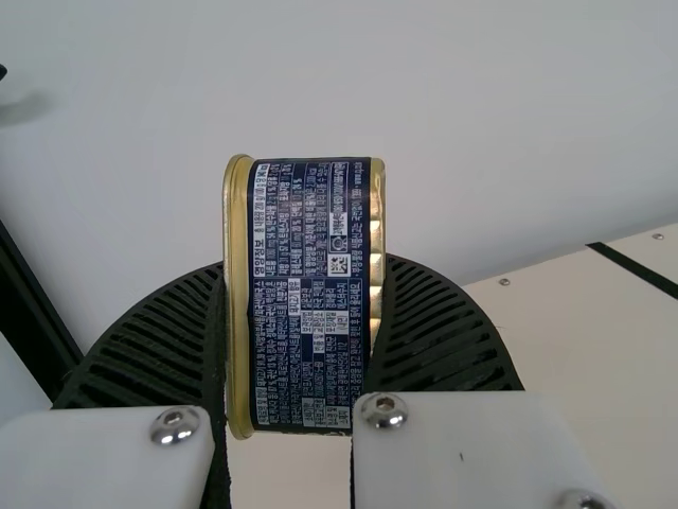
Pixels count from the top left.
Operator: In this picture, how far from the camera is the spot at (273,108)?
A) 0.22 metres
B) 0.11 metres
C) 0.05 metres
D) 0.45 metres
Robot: D
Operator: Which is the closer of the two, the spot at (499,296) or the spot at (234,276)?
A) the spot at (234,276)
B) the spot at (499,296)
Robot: A
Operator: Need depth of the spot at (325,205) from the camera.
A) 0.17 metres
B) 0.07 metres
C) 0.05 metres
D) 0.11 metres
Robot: D
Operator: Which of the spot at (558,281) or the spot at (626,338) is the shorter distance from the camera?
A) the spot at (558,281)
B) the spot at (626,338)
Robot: B
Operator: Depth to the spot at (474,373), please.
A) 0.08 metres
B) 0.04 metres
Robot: A
